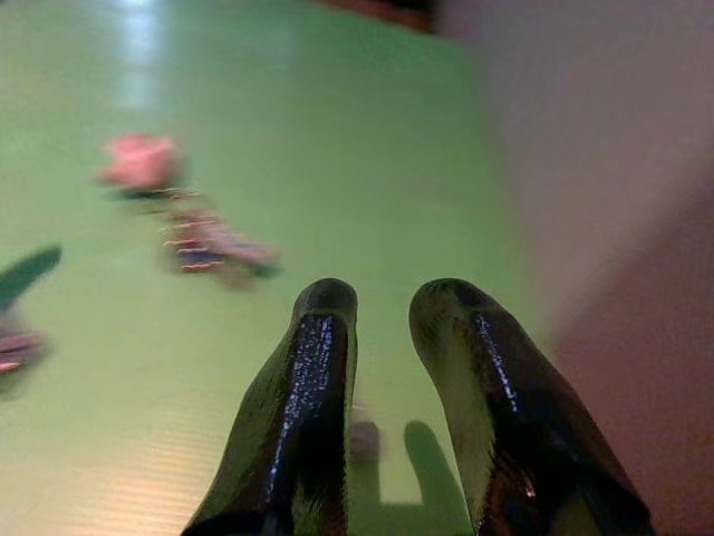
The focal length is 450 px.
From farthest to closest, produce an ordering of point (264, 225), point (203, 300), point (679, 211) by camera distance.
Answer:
point (264, 225), point (203, 300), point (679, 211)

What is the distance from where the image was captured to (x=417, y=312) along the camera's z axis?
10.1 centimetres

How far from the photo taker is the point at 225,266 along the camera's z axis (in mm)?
249

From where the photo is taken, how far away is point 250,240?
0.859 ft

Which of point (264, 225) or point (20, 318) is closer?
point (20, 318)

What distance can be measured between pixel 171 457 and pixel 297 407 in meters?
0.148

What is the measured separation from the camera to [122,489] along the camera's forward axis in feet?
0.561

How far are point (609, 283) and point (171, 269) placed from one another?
22.8cm

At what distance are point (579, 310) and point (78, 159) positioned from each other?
31.0 cm

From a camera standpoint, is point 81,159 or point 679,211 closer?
point 679,211

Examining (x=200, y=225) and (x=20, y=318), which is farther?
(x=200, y=225)

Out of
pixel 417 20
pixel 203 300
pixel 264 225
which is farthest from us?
pixel 417 20

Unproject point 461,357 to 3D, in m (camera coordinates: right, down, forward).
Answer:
(0.018, 0.015, 0.077)

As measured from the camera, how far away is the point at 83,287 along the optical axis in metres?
0.225

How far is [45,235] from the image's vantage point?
0.790 ft

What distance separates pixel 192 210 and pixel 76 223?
0.061 metres

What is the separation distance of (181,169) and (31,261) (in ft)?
0.332

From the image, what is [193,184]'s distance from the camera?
28.5cm

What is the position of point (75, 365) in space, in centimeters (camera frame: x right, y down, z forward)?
(-12.4, 4.3, 19.9)

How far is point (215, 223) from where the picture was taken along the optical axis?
26.3 cm

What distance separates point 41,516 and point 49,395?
4.7 cm

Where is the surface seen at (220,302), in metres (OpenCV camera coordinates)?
(-0.070, 0.018, 0.233)

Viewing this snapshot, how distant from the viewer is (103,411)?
7.43 inches
